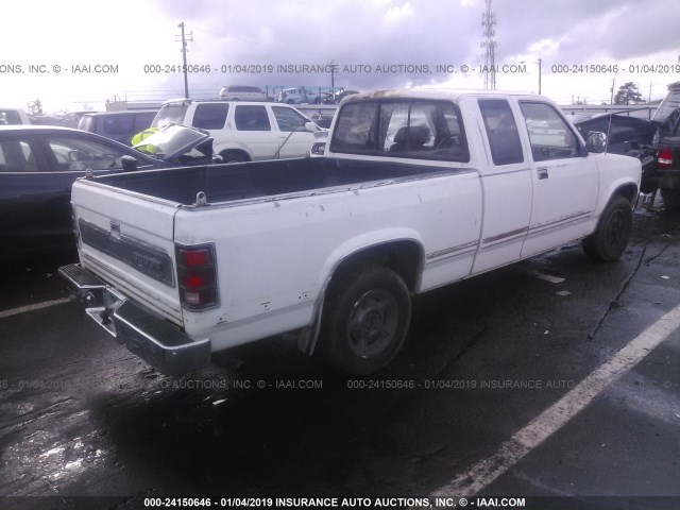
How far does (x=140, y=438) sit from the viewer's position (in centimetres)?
318

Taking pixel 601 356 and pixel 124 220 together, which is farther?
pixel 601 356

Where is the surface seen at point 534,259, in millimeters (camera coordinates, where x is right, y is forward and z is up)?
(2306, 6590, -57)

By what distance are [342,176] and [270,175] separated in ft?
2.20

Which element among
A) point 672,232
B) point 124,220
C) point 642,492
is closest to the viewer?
point 642,492

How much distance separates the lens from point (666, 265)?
6.34 meters

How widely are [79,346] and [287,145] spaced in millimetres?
8746

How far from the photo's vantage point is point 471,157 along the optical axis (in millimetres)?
4254

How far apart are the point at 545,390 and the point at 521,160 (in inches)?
74.9

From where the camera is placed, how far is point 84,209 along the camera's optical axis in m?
3.89

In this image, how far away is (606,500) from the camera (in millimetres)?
2645

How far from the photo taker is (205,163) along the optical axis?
273 inches

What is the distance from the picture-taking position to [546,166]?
484cm

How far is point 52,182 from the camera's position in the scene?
5.73 metres

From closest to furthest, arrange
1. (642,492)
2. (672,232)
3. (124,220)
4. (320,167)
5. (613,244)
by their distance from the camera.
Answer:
(642,492) < (124,220) < (320,167) < (613,244) < (672,232)

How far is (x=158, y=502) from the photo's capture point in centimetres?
267

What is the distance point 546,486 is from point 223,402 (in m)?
1.96

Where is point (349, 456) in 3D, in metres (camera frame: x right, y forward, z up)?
(0.05, 3.00, -1.08)

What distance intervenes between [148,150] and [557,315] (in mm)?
4853

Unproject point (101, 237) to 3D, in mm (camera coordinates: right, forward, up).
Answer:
(-1578, 3686, 116)

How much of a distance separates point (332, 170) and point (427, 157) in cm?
104

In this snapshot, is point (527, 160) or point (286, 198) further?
point (527, 160)

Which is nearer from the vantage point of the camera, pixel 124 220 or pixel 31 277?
pixel 124 220
